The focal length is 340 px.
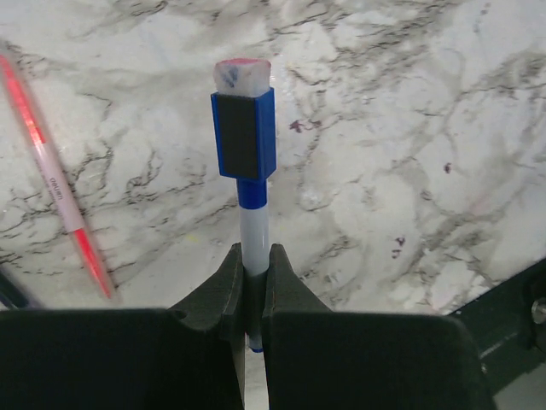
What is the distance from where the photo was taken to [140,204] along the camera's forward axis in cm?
20.4

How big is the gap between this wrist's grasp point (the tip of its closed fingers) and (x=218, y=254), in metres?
0.09

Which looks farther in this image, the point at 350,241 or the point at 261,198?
the point at 350,241

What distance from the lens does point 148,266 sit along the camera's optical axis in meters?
0.21

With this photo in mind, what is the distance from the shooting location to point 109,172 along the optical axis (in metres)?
0.20

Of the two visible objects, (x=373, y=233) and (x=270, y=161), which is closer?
(x=270, y=161)

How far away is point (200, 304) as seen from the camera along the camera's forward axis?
3.22 inches

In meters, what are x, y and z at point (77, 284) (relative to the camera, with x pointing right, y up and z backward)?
(-0.118, -0.045, -0.196)

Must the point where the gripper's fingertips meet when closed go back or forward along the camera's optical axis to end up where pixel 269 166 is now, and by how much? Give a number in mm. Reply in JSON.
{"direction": "back", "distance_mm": 59}

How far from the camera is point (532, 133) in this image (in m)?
0.34

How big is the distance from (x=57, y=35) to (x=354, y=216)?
222mm

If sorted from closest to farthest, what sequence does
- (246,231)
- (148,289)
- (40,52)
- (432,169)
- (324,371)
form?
(324,371)
(246,231)
(40,52)
(148,289)
(432,169)

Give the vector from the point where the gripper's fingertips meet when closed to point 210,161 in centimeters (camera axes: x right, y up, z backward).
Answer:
(-3.6, 5.0, -6.7)

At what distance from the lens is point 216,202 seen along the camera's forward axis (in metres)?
0.22

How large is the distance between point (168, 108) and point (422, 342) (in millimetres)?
202

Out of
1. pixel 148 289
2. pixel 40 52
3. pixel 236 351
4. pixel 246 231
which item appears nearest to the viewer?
pixel 236 351

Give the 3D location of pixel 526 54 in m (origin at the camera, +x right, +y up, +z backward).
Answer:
(0.239, 0.147, -0.315)

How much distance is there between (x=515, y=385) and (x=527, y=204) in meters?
0.21

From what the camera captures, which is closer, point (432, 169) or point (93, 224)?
point (93, 224)

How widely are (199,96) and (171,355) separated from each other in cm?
19.1

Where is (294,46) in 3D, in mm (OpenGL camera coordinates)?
(13, 111, -227)

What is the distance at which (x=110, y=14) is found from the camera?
0.605ft

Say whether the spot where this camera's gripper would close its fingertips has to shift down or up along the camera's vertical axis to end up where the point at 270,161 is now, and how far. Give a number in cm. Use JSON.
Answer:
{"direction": "up", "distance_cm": 3.2}

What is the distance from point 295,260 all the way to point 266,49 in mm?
149

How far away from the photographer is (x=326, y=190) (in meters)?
0.25

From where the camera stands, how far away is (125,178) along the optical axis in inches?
7.81
